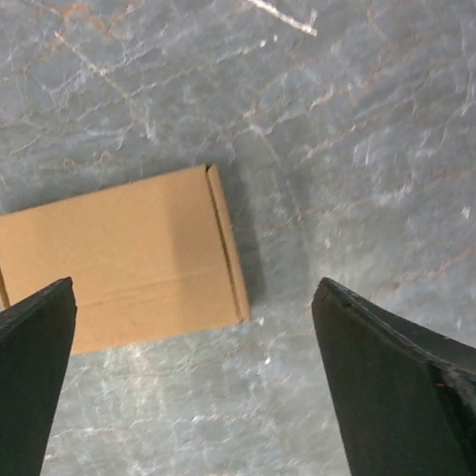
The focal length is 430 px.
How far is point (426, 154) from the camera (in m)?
0.222
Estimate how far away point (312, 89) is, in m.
0.226
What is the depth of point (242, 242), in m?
0.239
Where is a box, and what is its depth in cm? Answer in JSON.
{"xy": [137, 237], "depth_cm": 22.0}
